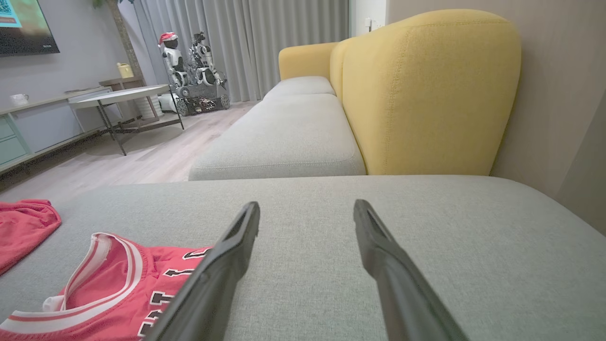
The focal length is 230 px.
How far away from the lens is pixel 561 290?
244 millimetres

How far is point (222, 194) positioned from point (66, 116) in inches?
100.63

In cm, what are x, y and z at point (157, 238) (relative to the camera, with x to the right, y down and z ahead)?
(-23.2, 7.8, 36.7)

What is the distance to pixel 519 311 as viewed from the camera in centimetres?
22.9

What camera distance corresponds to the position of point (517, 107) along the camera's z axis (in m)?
0.534

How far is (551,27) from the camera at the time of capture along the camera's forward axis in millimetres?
436

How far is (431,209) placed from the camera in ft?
1.253

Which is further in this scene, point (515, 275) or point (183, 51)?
point (183, 51)

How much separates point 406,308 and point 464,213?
38.1cm

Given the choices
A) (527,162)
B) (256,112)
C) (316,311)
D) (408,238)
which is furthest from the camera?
(256,112)

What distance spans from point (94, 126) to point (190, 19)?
213.8 centimetres

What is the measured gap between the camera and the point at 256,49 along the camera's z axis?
135.73 inches

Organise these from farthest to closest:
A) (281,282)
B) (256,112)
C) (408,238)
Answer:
(256,112), (408,238), (281,282)

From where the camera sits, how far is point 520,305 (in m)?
0.234

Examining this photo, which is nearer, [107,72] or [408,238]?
[408,238]

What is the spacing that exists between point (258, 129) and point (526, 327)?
0.874 meters

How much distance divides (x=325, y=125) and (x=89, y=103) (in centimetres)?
202.9

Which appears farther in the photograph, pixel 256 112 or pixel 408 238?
pixel 256 112

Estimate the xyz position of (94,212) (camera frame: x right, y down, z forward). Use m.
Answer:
(-0.426, 0.048, 0.465)

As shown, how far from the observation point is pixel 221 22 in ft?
10.790

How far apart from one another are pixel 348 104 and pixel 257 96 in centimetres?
299.3

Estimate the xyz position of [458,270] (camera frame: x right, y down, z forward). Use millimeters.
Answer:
(185, 97, 275)

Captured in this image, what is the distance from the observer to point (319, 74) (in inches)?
106.91
